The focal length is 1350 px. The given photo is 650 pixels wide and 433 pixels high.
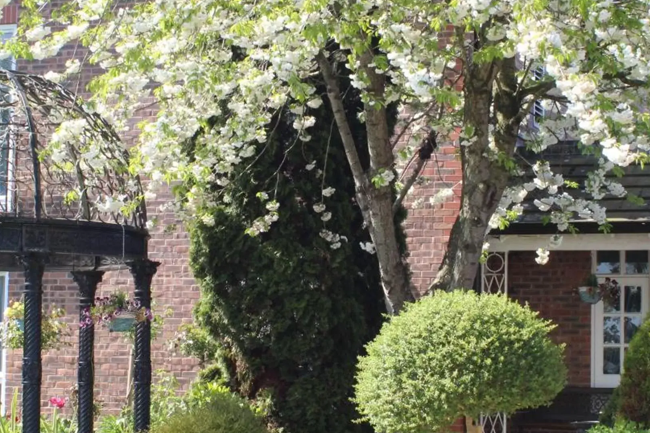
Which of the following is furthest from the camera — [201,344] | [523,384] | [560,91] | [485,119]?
[201,344]

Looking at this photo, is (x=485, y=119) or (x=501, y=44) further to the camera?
(x=485, y=119)

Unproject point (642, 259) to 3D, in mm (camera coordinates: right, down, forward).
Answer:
(3545, 480, 15235)

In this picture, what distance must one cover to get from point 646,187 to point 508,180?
3340 mm

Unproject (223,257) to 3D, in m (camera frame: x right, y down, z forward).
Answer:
(-0.96, 0.38, 12.67)

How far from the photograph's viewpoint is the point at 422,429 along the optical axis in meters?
7.73

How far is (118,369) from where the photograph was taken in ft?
49.1

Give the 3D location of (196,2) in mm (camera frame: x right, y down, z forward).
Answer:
(-921, -1536, 9627)

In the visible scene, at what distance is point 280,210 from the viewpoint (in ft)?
41.4

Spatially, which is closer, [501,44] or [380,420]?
[380,420]

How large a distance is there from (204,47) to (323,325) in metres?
3.03

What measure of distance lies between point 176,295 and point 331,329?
2800mm

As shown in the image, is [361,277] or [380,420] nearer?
[380,420]

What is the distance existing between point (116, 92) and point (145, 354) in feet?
7.62

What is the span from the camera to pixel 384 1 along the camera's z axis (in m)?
9.77

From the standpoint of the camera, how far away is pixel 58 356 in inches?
600

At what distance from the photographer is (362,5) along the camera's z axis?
980 cm

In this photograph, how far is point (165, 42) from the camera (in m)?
9.78

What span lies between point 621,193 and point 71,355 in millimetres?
6688

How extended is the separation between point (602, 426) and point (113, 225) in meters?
4.25

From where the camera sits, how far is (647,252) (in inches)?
599

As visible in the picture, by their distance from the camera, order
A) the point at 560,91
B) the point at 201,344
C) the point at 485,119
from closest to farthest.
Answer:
the point at 560,91
the point at 485,119
the point at 201,344

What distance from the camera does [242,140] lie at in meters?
11.1
